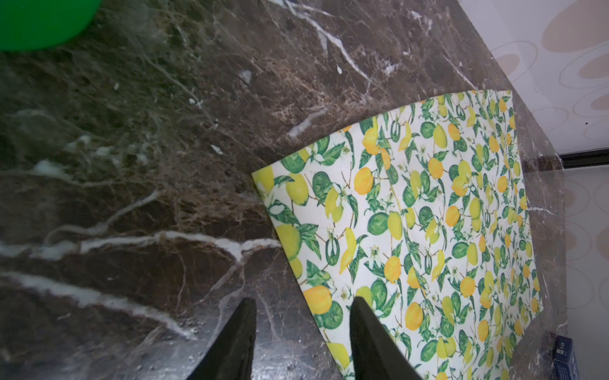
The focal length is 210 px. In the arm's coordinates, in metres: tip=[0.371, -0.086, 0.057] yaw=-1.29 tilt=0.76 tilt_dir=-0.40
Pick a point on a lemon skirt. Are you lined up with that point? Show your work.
Lemon skirt: pixel (428, 230)
Spot straight below the gripper: (261, 283)
Gap right in the picture ≈ 0.177 m
Gap up in the picture ≈ 0.024 m
Picture right, in the arm's axes = (cos(yaw), sin(yaw)) = (cos(-1.29), sin(-1.29)) = (0.277, -0.961)
Picture up, in the arm's axes = (-sin(yaw), cos(yaw)) = (0.961, 0.277)
Move = gap right * picture right + gap up * picture up = 0.177 * (0.277, -0.961) + 0.024 * (0.961, 0.277) = (0.072, -0.163) m
Target = tip + move = (0.371, -0.086) + (0.072, -0.163) = (0.443, -0.249) m
Distance to move = sqrt(0.072^2 + (-0.163)^2) = 0.178 m
Lined up (within 0.02 m)? 0.178 >= 0.02, so no
